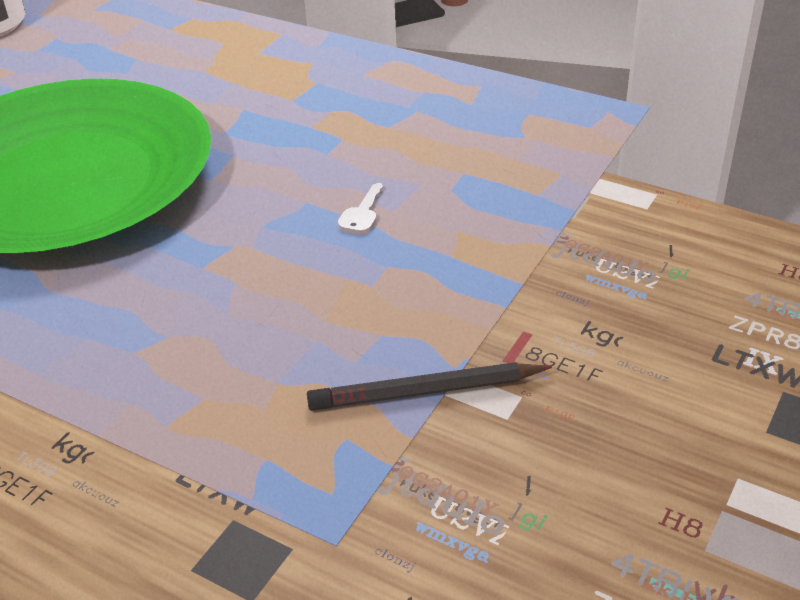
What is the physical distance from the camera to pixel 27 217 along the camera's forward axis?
2.078 ft

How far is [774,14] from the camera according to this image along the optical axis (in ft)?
7.619

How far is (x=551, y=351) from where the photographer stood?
53.7cm

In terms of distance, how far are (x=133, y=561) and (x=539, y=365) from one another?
210mm

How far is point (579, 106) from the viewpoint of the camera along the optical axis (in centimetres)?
71.3

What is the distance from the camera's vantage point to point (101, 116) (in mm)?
709

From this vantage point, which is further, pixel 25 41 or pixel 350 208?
pixel 25 41

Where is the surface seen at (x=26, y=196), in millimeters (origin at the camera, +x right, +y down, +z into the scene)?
(-230, -64, 650)

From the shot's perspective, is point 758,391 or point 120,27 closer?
point 758,391

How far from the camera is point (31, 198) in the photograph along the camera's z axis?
25.52 inches

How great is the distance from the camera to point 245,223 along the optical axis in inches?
24.71

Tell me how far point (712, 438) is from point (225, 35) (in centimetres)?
50.1

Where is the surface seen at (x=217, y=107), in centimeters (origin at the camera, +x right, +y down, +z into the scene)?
(-12.6, -13.3, 72.9)

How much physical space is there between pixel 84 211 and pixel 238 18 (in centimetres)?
26.5

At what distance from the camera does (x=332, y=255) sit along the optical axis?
602mm

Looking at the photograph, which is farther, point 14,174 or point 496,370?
point 14,174

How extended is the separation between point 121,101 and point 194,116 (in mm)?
64

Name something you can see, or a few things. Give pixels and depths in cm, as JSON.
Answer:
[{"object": "pencil", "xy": [420, 385], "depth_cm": 51.0}]
